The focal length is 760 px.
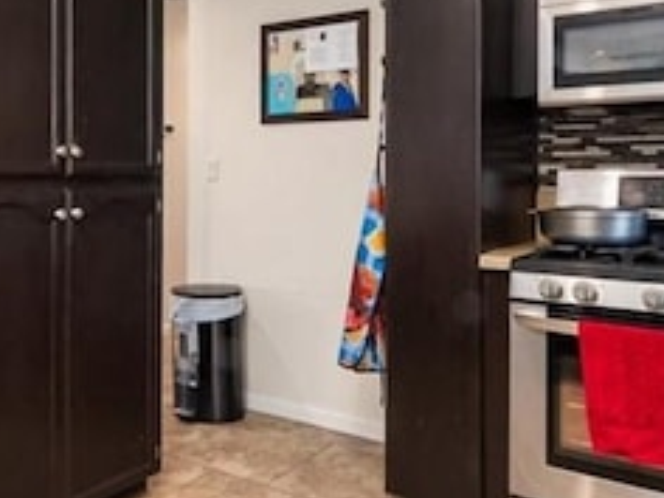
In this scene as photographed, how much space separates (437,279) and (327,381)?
48.4 inches

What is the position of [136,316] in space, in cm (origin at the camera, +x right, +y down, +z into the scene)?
(-67, 22, 258)

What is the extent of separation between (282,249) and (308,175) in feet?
1.23

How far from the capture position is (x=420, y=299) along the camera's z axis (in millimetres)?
2501

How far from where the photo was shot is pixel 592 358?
2153 millimetres

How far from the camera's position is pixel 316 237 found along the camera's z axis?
3.50 meters

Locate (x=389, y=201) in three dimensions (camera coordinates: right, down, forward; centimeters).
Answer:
(18, -17, 253)

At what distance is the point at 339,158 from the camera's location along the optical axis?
3.40 metres

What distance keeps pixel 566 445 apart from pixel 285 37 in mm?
2127

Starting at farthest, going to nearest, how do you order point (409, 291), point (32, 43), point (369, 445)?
point (369, 445), point (409, 291), point (32, 43)

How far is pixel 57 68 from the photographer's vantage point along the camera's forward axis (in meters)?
2.22

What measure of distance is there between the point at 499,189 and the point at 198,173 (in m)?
1.88

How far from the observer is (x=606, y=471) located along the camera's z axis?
2.24 meters

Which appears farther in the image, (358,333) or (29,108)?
(358,333)

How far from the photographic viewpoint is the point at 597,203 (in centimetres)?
263

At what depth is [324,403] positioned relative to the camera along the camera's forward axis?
3.55m

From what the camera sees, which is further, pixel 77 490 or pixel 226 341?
pixel 226 341

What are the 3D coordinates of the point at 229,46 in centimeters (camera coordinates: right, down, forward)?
(-52, -101, 367)

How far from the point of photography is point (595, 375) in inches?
84.9

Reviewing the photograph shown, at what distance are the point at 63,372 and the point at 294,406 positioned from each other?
58.9 inches

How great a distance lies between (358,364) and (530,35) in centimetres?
130

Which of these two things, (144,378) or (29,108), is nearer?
(29,108)

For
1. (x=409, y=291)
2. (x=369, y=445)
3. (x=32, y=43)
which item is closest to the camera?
(x=32, y=43)
